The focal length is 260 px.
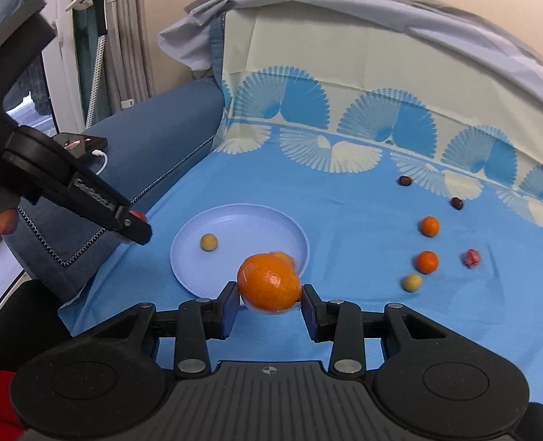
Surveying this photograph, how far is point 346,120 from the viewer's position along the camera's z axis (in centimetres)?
64.0

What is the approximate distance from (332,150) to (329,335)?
60.9 cm

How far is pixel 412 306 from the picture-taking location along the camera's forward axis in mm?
305

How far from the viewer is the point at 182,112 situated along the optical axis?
54.4 centimetres

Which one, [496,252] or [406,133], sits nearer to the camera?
[496,252]

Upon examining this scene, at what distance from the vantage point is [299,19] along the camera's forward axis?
1.785 ft

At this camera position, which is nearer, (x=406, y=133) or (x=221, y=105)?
(x=406, y=133)

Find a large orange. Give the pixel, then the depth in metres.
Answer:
(269, 285), 0.127 metres

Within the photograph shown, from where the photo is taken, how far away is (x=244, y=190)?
0.527 meters

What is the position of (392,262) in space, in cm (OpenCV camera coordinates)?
(18.7, 6.4, 37.4)

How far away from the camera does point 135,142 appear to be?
0.420 metres

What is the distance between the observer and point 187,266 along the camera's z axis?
361mm

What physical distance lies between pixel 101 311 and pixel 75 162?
285 millimetres

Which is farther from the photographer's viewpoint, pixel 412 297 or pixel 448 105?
pixel 448 105

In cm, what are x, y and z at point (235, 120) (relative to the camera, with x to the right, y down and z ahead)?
(-10.0, -28.1, 69.7)

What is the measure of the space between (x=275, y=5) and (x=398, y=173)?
55.0cm

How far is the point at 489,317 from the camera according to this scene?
0.885ft

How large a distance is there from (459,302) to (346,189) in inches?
12.41
